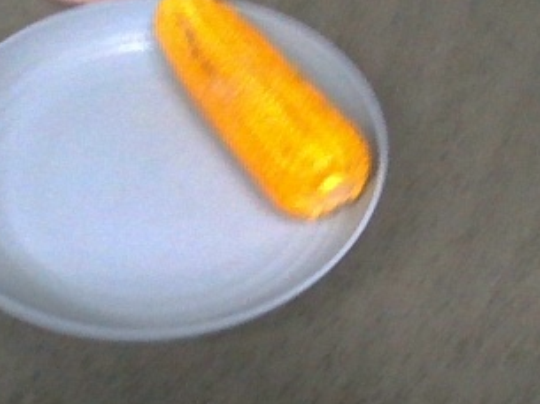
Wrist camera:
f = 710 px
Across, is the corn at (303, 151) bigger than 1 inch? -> Yes.
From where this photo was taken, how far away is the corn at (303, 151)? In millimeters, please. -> 309 millimeters.
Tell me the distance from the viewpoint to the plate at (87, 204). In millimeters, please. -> 351 millimeters.
